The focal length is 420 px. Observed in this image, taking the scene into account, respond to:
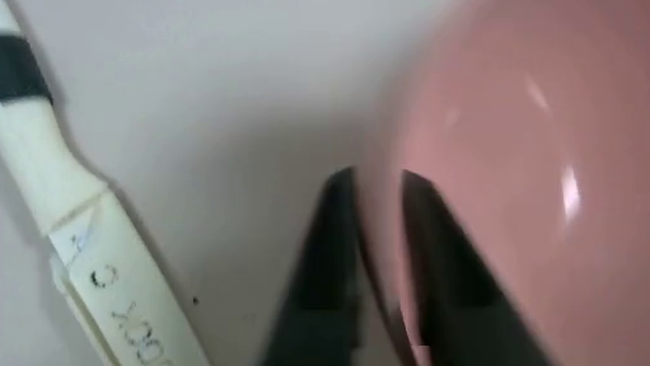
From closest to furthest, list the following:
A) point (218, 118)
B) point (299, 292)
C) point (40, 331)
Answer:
point (299, 292) < point (40, 331) < point (218, 118)

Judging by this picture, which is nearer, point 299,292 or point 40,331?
point 299,292

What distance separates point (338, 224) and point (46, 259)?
0.329ft

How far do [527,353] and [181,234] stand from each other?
121 millimetres

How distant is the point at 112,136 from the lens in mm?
154

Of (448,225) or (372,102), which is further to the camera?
(372,102)

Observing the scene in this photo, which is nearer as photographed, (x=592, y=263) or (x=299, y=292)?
(x=299, y=292)

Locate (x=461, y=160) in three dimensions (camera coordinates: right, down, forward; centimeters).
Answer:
(4.8, -0.8, 14.7)

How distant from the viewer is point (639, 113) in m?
0.140

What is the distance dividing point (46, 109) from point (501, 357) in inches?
5.97

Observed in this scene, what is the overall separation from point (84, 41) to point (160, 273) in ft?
0.312

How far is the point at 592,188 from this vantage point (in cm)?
14.9

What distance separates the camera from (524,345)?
64 mm

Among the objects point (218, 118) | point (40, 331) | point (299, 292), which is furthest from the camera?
point (218, 118)

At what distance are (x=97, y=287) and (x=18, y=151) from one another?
4.9 cm

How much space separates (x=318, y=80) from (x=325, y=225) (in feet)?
0.366

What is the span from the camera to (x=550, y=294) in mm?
145

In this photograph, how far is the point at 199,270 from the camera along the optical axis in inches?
5.79

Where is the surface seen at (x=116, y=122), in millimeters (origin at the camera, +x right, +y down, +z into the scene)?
(-76, -22, 156)

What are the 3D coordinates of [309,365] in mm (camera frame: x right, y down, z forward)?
(-3, 29, 64)

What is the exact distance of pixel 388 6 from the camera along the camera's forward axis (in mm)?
222

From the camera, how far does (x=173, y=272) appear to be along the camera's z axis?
0.474 ft

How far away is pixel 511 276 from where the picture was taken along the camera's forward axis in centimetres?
14.5
